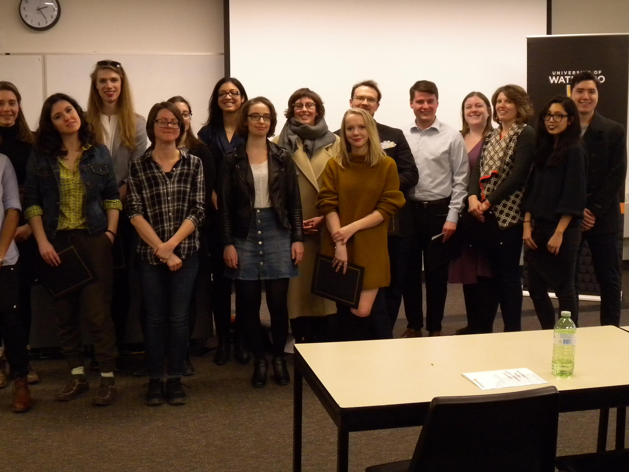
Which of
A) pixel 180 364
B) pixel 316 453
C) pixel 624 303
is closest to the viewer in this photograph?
pixel 316 453

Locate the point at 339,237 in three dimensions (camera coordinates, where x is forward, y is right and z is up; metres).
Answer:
(3.45, 0.12, -0.01)

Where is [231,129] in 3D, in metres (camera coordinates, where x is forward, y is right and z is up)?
(3.84, -0.46, 0.58)

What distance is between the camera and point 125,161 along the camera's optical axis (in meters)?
3.59

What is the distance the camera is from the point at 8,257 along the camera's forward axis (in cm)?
320

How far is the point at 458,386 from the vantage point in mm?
1843

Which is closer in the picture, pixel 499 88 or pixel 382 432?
pixel 382 432

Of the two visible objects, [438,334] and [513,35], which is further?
[513,35]

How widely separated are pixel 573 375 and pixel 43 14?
529cm

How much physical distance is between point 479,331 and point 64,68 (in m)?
4.00

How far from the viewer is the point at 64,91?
5.87 meters

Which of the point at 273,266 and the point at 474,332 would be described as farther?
the point at 474,332

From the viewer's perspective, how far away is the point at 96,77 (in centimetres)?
347

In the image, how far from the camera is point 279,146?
3608 mm

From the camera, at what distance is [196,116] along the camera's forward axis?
6.07 m

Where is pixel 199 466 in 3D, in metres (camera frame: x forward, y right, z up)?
(2.74, -0.45, -0.90)

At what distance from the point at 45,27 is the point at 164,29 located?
0.95 meters

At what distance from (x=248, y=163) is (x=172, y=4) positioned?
309cm

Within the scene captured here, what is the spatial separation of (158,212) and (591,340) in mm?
1947

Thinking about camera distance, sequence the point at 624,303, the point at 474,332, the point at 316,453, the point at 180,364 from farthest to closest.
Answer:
1. the point at 624,303
2. the point at 474,332
3. the point at 180,364
4. the point at 316,453

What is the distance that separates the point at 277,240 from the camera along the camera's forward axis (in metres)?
3.48

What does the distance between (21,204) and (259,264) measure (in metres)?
1.22

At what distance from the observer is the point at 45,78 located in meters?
5.79
